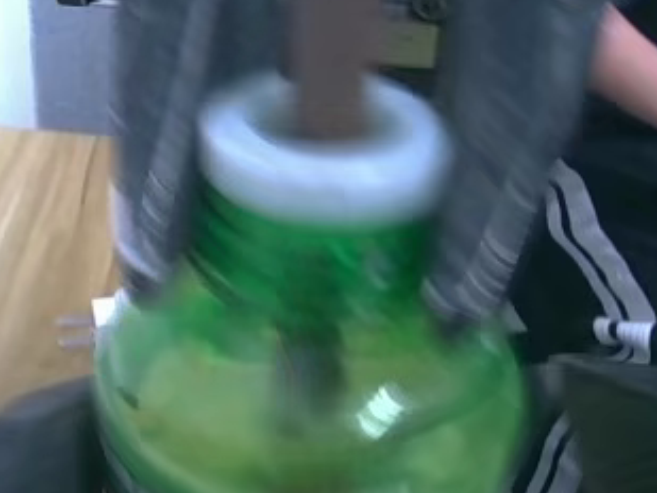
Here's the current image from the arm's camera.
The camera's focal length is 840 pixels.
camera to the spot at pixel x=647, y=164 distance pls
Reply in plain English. From the lens, the spot at pixel x=647, y=164 is about 895 mm away.
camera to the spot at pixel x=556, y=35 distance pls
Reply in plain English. From the lens, the spot at pixel x=556, y=35 is about 73 mm away.
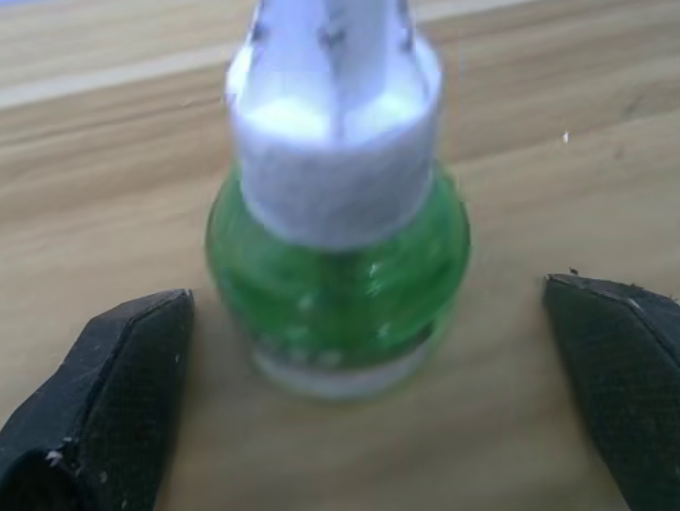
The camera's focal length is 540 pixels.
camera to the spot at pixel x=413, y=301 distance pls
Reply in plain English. From the lens, the spot at pixel x=413, y=301 is about 83 mm away.
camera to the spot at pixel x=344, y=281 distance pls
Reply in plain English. From the lens, the spot at pixel x=344, y=281 is about 76 mm away.
